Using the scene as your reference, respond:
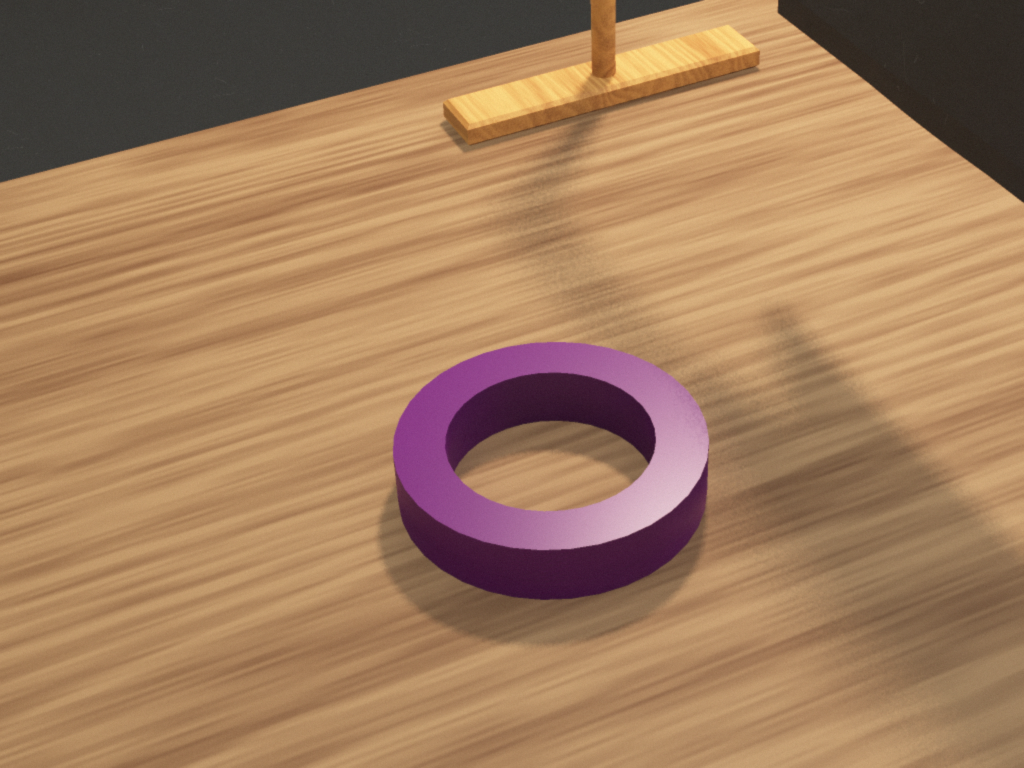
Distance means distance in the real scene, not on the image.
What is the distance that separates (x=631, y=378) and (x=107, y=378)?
8.45 inches

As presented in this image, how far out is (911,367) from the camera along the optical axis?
685mm

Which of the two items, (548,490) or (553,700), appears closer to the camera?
(553,700)

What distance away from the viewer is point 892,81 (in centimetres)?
64.2

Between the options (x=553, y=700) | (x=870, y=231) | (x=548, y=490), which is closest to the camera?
(x=553, y=700)

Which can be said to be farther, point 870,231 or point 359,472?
point 870,231

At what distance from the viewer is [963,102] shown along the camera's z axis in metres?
0.567

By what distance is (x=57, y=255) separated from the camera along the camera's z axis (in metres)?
0.771

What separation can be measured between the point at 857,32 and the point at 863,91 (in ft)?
0.808

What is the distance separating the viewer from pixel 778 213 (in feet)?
2.534

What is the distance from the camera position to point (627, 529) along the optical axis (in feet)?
1.923

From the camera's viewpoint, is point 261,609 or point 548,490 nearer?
point 261,609

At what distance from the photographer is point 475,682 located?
568 mm

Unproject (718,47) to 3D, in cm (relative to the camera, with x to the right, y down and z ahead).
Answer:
(10.3, -16.9, 86.8)

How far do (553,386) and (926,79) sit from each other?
0.583ft

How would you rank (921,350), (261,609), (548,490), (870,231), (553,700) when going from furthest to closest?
(870,231) → (921,350) → (548,490) → (261,609) → (553,700)

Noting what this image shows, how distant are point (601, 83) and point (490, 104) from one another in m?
0.056

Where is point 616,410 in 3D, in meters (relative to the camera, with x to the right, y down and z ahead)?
(0.039, 0.010, 0.653)

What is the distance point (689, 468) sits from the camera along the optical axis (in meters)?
0.608

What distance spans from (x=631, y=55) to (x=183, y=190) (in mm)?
232

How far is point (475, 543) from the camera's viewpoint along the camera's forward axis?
587 mm

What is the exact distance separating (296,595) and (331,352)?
13.7cm

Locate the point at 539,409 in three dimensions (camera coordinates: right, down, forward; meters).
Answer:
(0.011, 0.010, 0.665)
